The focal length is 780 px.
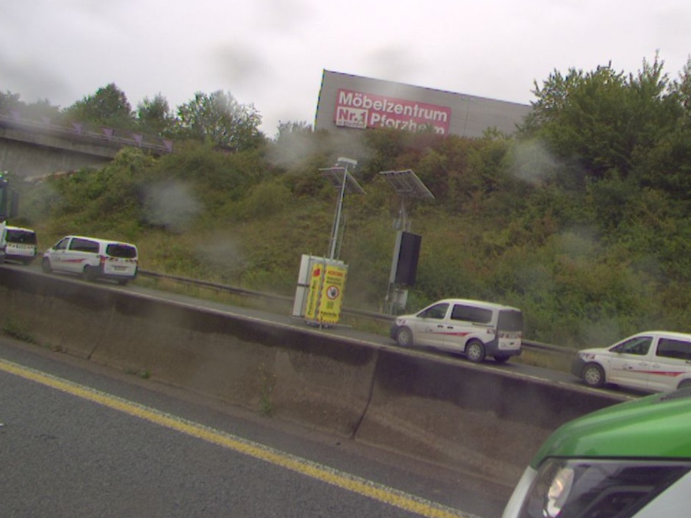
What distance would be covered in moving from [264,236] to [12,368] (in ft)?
124

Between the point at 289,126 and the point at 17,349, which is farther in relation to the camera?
the point at 289,126

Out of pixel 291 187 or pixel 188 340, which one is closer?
pixel 188 340

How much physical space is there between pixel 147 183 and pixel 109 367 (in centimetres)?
4562

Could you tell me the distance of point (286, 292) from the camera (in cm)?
3504

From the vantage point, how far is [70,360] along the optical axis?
30.3 feet

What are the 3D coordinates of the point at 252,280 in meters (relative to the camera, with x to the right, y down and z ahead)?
(-3.90, 0.91, 34.80)

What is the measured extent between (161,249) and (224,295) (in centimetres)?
1165

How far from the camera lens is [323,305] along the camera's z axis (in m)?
28.6

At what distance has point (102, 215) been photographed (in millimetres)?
54991

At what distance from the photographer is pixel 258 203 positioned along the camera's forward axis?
5048cm

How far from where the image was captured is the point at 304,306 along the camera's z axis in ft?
97.1

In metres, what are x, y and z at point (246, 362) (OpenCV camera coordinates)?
(-0.96, 1.00, 8.03)

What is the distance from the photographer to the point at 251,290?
34.2 meters

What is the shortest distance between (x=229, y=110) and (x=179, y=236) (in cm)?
2994

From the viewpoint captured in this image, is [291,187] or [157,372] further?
[291,187]

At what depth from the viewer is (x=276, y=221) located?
47.5m

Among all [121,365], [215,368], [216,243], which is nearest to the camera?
[215,368]

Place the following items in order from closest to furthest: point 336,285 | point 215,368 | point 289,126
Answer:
1. point 215,368
2. point 336,285
3. point 289,126

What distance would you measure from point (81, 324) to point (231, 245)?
3514 centimetres

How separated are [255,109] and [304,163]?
27.7 m

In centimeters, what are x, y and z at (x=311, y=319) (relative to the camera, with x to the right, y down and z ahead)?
(-115, 213, 2885)

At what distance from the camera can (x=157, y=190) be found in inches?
2017
